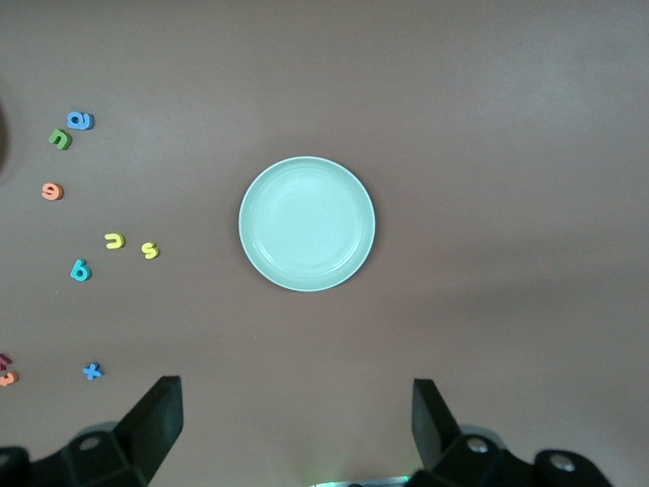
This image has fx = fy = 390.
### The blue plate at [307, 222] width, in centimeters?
It measures about 19.8 centimeters.

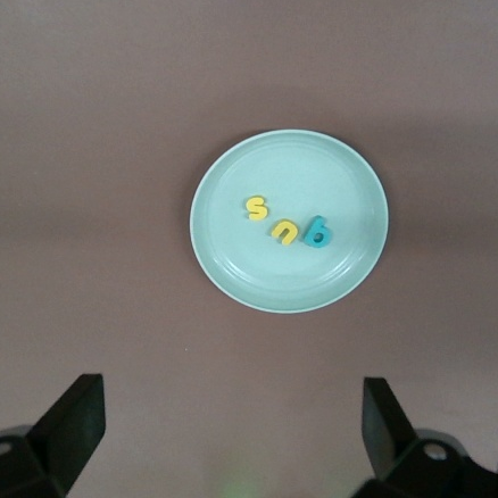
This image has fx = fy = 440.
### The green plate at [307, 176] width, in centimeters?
It measures about 19.9 centimeters.

